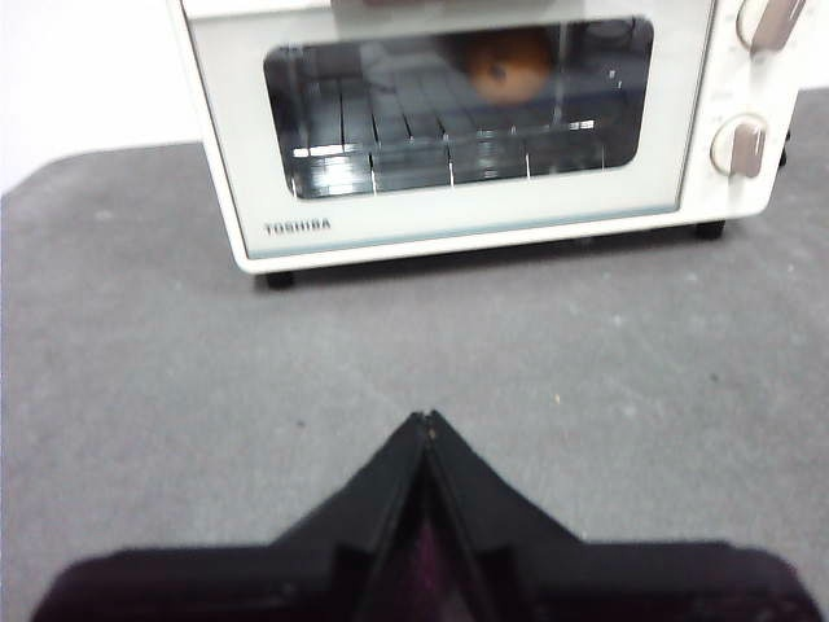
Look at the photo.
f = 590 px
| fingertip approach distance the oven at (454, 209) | 28.1 cm. |
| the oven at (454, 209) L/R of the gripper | Right. |
